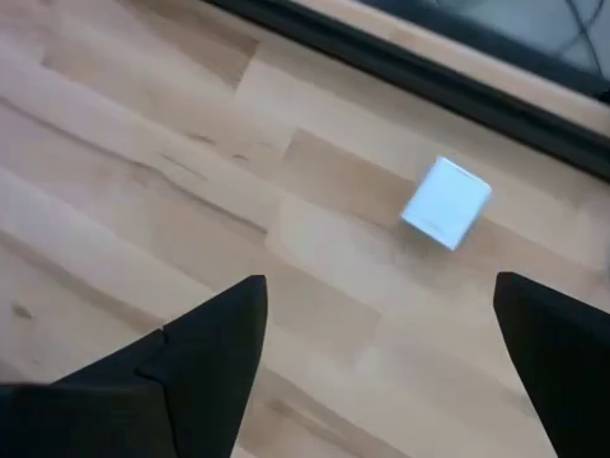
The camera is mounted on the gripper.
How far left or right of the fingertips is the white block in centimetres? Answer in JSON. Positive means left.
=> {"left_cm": -4.5}
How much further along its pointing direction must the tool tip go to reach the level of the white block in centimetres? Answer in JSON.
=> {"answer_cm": 13.7}
